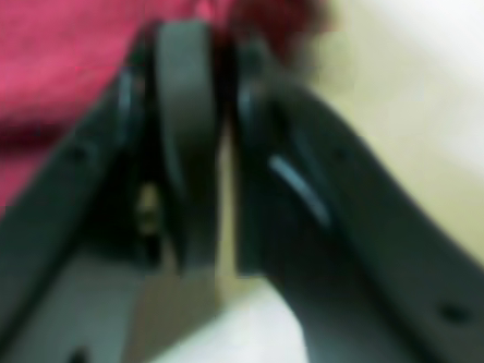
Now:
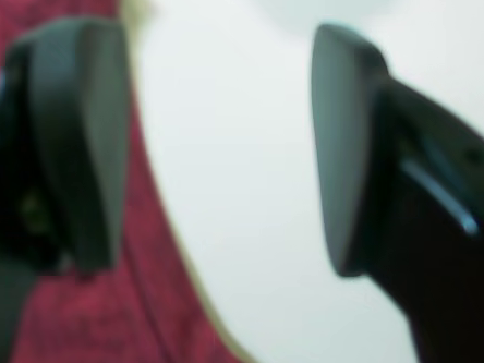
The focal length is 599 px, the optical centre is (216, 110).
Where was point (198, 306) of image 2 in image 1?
out of view
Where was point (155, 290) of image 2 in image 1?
out of view
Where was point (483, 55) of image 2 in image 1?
out of view
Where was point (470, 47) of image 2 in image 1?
out of view
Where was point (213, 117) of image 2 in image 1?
out of view
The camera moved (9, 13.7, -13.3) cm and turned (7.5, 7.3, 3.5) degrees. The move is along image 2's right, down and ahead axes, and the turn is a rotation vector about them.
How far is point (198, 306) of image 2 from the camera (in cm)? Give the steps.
Match in image 1: out of view, so can't triangulate
Estimated depth ≈ 18.8 cm
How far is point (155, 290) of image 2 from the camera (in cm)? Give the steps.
Match in image 1: out of view, so can't triangulate
Estimated depth ≈ 19.1 cm
